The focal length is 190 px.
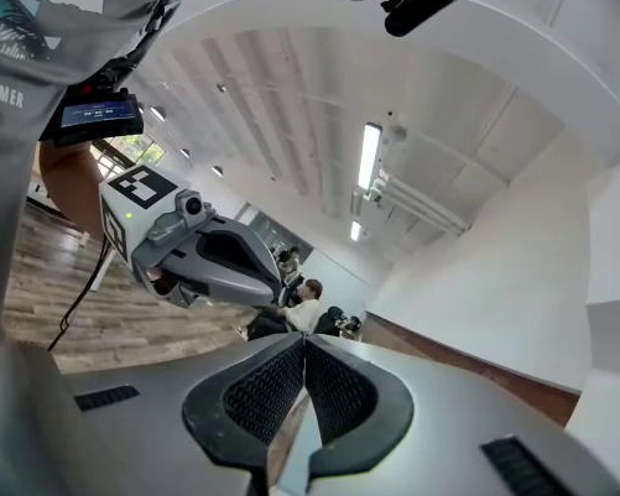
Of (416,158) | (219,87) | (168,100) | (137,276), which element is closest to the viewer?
(137,276)

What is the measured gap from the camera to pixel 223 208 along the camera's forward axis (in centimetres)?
565.7

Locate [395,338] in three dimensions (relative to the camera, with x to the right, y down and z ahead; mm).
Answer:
(1188, 1255, 2358)

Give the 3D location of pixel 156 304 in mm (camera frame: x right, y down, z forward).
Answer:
(-1583, 604, 1571)

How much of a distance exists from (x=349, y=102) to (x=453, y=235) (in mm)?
2269

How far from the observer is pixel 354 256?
5.38 m

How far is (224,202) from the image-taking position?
570.3 cm

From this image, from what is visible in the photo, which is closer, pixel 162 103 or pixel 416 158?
pixel 416 158

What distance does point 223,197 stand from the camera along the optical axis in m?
5.74

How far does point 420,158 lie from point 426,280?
5.244ft

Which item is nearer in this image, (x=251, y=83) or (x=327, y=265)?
(x=251, y=83)

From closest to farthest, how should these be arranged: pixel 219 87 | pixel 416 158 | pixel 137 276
pixel 137 276
pixel 416 158
pixel 219 87

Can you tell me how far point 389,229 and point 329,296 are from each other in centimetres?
250.5

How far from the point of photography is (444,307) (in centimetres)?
148.3

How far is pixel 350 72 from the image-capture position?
1687 mm

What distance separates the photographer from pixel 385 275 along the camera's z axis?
5165 mm

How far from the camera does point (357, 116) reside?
2.23 meters

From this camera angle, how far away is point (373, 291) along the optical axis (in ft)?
16.81

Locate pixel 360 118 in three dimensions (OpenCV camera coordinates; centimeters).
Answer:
(70.8, -177.2, 221.7)

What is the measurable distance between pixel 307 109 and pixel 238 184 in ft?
13.09

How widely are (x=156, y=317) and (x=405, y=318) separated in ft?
9.25

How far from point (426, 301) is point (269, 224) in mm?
4931
